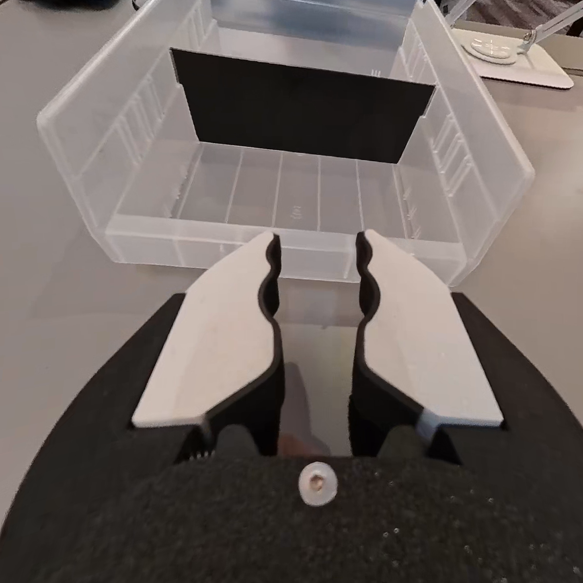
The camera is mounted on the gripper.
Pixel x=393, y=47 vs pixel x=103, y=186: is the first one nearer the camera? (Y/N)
N
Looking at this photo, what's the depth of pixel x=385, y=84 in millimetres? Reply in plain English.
The distance from the camera to pixel x=385, y=84 is 220 mm.
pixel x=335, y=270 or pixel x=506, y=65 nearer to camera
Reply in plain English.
Of pixel x=506, y=65 and pixel x=335, y=270, the one nearer the lens is pixel x=335, y=270.
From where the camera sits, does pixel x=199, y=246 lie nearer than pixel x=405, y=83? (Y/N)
Y
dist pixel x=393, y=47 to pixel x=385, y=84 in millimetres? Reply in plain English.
Pixel x=393, y=47 and pixel x=385, y=84 sit about 147 mm from each other.
